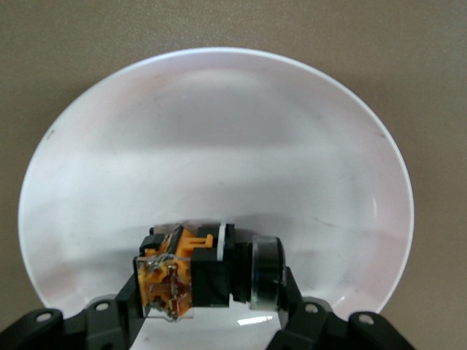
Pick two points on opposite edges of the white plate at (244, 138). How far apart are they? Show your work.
Actual size ≈ 16.4 cm
Edges: (24, 181), (409, 183)
Size in pixels = √((409 − 24)² + (183 − 181)²) = 385 px
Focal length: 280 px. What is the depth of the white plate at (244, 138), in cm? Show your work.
Distance from the camera = focal length × actual size ÷ size in pixels = 280 × 16.4 ÷ 385 = 11.9 cm
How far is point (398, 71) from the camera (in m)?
0.128
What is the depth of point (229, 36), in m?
0.119
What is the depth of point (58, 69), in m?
0.120
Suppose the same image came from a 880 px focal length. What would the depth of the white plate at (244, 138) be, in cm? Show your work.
Distance from the camera = focal length × actual size ÷ size in pixels = 880 × 16.4 ÷ 385 = 37.5 cm
